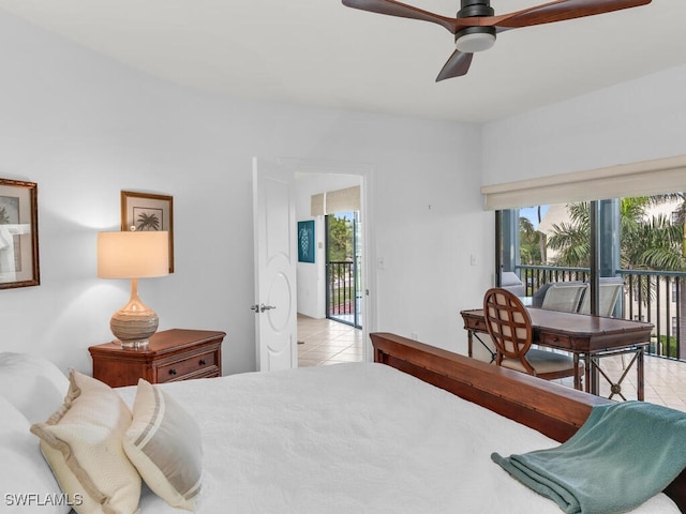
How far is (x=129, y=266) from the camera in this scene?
294 cm

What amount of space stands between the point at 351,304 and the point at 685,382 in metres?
5.12

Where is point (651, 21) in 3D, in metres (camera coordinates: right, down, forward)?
(1.71, -1.31, 2.79)

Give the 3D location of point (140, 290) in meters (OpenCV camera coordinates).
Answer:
(-1.41, 0.24, 3.49)

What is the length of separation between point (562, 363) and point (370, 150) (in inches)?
96.5

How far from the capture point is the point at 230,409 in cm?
195

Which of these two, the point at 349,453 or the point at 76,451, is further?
the point at 349,453

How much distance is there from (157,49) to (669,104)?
3550 millimetres

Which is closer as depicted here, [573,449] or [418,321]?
[573,449]

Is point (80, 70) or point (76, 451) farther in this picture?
point (80, 70)

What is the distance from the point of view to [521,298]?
5570mm

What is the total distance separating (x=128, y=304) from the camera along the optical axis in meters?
3.08

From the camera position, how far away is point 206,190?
3920 millimetres

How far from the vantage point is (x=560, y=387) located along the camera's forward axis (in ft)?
5.76

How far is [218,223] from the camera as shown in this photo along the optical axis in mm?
3996

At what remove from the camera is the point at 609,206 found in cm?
467

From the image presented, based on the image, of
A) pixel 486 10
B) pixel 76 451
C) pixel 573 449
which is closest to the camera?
pixel 76 451

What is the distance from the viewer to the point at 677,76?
3561 millimetres

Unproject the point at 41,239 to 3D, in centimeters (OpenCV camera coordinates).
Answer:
(-168, -10, 279)

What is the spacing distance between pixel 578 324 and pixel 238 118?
120 inches

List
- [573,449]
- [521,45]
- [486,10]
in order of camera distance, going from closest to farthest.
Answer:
[573,449], [486,10], [521,45]

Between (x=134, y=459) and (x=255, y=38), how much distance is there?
246 cm

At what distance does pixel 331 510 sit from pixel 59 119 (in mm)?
2710
